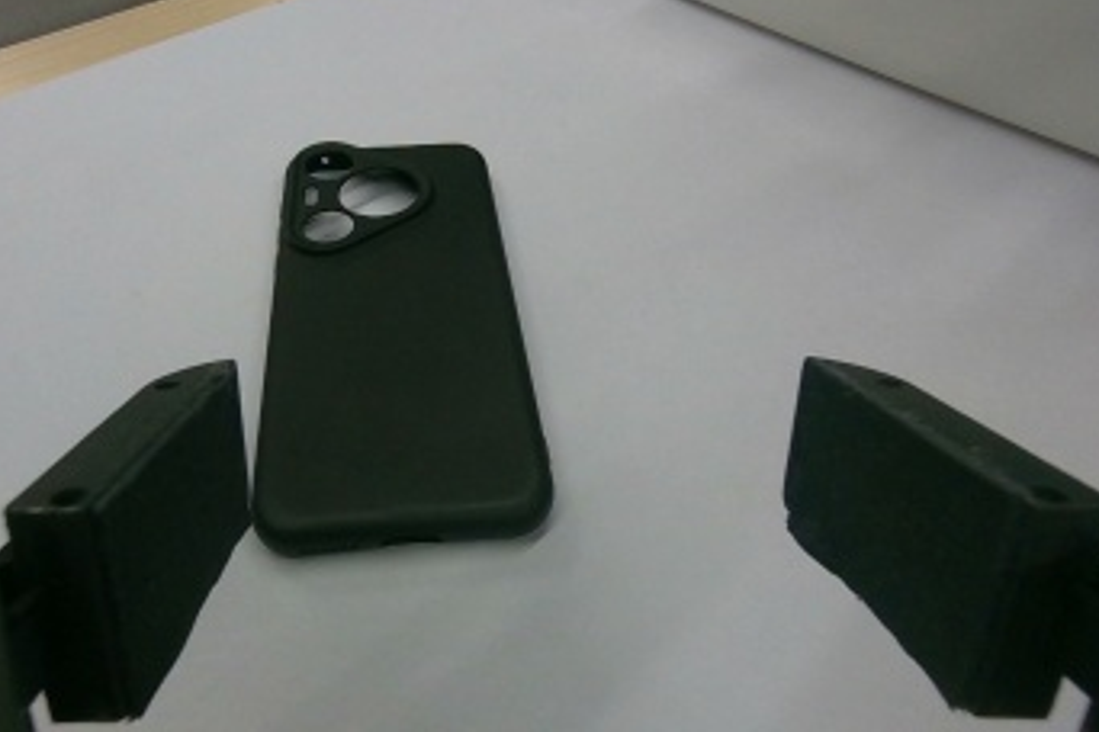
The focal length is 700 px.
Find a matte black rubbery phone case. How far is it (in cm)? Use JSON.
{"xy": [403, 451], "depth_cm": 18.6}
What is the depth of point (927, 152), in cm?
30.0
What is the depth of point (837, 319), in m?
0.233
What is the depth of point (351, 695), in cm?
15.4
